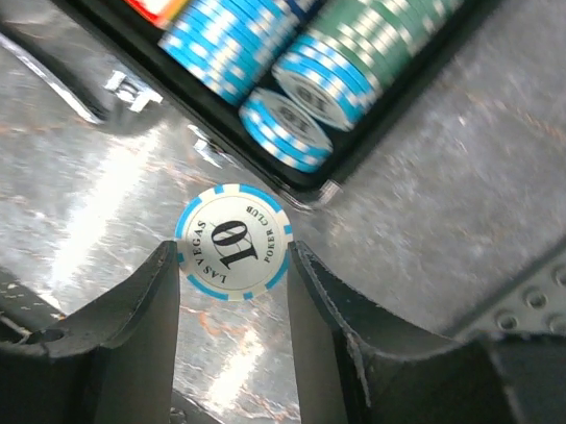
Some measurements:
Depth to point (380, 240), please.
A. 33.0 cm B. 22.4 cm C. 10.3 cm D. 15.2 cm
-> B
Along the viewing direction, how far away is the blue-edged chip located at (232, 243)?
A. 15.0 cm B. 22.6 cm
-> A
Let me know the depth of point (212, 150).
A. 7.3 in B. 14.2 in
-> A
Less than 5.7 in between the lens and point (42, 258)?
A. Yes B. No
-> B
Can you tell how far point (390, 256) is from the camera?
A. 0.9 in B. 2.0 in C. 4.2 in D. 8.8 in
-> D
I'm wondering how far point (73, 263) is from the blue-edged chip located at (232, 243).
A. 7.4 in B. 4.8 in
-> B
